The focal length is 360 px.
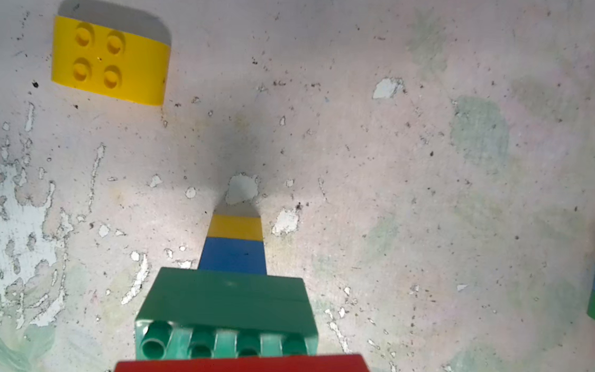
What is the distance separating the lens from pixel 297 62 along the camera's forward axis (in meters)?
0.22

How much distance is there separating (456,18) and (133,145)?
0.20 meters

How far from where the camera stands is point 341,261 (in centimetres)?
24.8

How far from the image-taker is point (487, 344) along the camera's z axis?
27.8 centimetres

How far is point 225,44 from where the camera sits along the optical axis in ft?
0.69

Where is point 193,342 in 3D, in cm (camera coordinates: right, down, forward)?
(-3.2, 4.4, 10.3)

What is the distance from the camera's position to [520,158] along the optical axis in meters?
0.25

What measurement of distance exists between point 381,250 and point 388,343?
0.224 ft

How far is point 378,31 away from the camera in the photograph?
0.22 m

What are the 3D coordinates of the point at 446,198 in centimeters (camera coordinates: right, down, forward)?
(9.2, 0.8, 24.9)

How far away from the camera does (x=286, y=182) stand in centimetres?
23.1

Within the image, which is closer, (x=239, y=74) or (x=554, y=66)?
(x=239, y=74)

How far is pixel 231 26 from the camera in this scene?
208 millimetres

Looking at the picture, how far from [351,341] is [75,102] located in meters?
0.24

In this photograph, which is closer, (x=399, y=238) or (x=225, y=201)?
(x=225, y=201)

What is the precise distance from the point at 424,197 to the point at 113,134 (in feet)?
0.66

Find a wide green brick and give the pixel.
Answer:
(226, 307)

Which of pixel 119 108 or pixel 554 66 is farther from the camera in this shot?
pixel 554 66
